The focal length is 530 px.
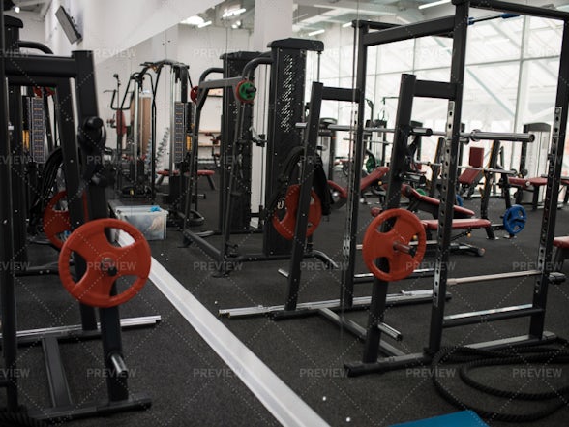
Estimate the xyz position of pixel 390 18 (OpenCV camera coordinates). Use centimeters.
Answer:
(65, -120, 329)

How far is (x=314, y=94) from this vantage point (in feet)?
9.56

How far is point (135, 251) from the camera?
186cm

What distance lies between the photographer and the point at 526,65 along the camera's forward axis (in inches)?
314

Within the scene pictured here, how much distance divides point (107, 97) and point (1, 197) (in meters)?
5.77

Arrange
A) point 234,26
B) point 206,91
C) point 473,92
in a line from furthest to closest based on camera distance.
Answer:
point 473,92
point 234,26
point 206,91

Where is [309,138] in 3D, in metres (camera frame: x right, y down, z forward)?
(0.14, -0.42, 2.98)

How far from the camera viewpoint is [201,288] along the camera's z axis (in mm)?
3732

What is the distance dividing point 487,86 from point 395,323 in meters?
6.46

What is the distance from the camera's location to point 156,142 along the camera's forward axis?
263 inches

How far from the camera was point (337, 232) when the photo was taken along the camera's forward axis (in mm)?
5880

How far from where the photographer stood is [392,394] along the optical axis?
230 centimetres

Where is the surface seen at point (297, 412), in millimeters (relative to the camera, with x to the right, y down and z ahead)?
(52, 799, 2133)

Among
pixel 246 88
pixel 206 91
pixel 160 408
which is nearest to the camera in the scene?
pixel 160 408

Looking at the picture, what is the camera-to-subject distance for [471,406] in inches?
87.6

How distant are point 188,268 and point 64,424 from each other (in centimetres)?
229

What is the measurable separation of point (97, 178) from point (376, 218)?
1.13m

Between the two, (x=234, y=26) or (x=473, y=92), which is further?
(x=473, y=92)

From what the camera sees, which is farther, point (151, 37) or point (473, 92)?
point (473, 92)

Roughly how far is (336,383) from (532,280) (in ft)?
8.35

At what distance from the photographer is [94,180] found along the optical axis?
1.89 metres

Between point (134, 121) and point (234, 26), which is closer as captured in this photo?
point (234, 26)

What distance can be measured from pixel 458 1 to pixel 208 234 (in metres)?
3.37
